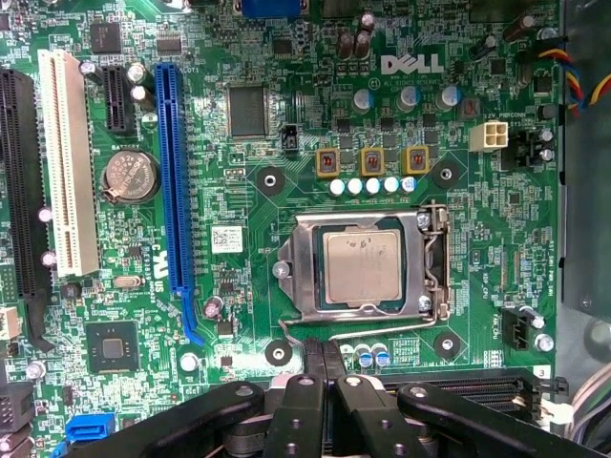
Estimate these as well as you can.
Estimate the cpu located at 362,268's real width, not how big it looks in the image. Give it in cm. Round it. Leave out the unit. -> 3
